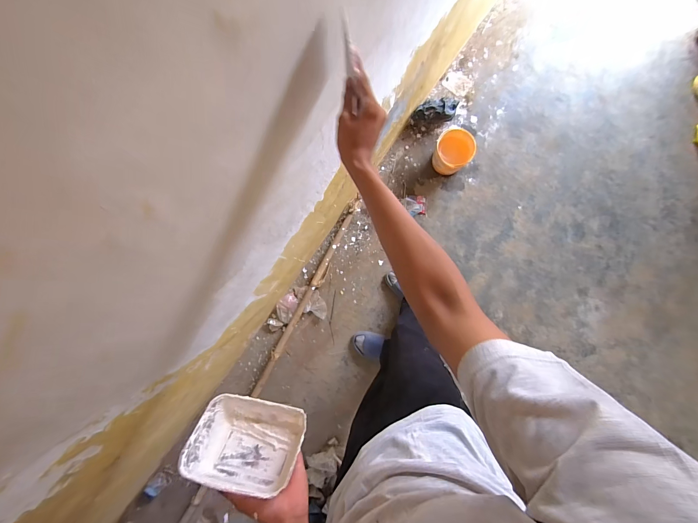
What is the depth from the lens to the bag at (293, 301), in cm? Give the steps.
Edges: (275, 307), (327, 307)
Real size across the line of sight ≈ 25.6 cm
Apparent size = 327 - 275 = 52 px
Focal length ≈ 290 px
Depth = focal length · real size / apparent size = 290 · 25.6 / 52 = 142.8 cm
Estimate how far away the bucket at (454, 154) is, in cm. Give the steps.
Edges: (453, 126), (453, 174)
Real size across the line of sight ≈ 21.3 cm
Apparent size = 174 - 126 = 48 px
Depth = focal length · real size / apparent size = 290 · 21.3 / 48 = 128.7 cm
